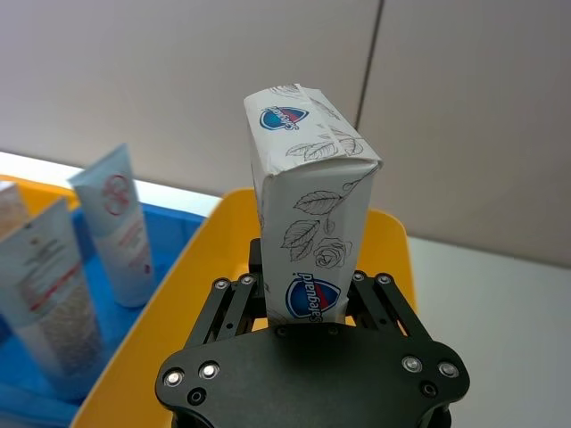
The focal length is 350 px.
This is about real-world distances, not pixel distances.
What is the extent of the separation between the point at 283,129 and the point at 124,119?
1.652ft

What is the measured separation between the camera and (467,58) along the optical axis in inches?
14.53

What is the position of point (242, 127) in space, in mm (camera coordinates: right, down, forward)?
(-63, -120, 491)

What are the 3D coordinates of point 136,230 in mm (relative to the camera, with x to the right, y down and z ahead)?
(-147, 18, 343)

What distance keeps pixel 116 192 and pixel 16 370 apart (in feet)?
0.625

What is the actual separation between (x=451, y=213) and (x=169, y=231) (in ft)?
1.253

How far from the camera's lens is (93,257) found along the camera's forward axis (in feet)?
1.383

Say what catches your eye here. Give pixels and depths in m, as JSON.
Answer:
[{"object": "pouch", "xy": [308, 205], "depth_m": 0.100}]

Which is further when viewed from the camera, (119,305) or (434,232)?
(434,232)

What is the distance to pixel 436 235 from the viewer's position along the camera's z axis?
52.3cm

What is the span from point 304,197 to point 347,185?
12mm

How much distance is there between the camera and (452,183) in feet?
1.520

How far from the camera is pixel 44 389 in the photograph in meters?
0.310

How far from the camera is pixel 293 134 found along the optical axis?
10.9 cm

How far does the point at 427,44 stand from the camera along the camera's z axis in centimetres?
37.0

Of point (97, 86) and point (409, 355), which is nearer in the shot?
point (409, 355)

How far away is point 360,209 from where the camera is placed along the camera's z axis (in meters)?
0.104

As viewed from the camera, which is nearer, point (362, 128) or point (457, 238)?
point (362, 128)
